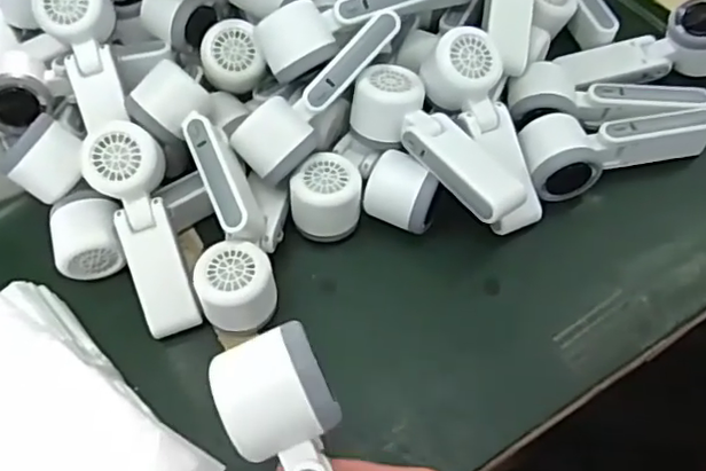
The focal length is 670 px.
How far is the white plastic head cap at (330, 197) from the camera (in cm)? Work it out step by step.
Edge pixels: (325, 152), (325, 243)
Actual size: about 7.5 cm
Size in the image = 243 - 152 = 91 px
Depth = focal length * actual size / size in the image = 670 * 7.5 / 91 = 55.2 cm
